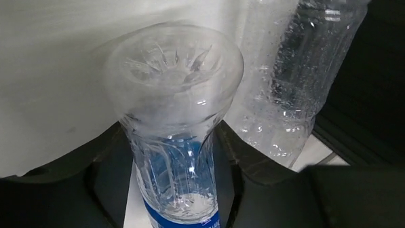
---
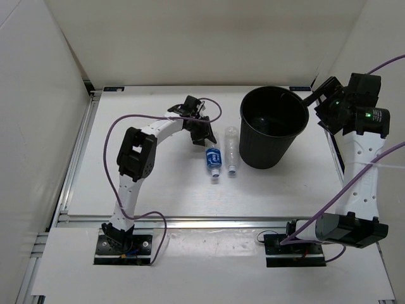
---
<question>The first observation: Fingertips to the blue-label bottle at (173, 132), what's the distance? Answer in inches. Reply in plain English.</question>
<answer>Distance is 0.5 inches.</answer>
